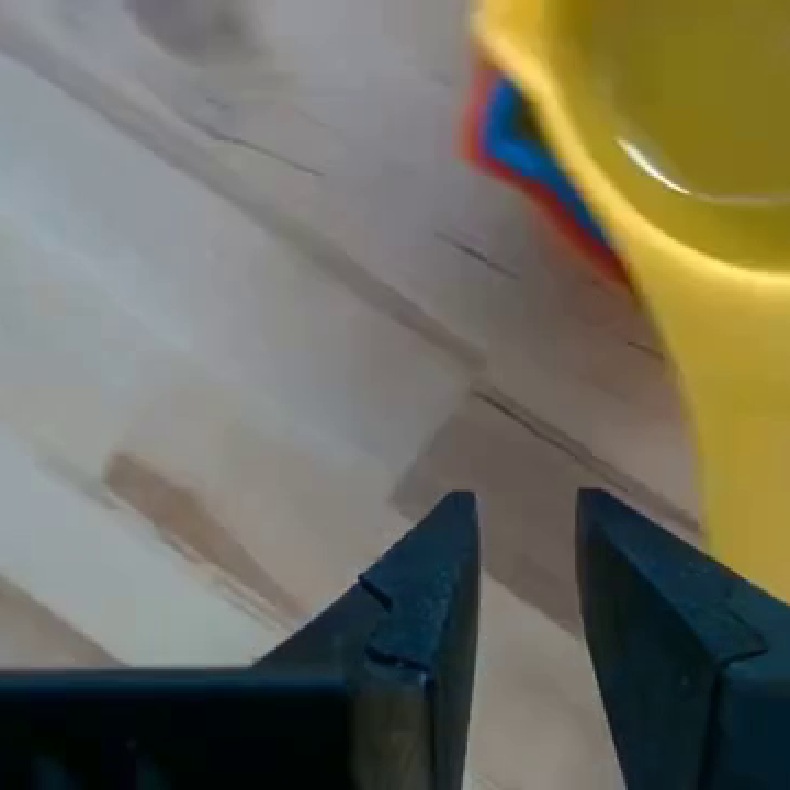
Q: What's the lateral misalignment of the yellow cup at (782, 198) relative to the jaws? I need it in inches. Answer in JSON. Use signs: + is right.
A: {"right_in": 1.9}
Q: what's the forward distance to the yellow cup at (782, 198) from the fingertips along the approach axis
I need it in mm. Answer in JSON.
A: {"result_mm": 42}
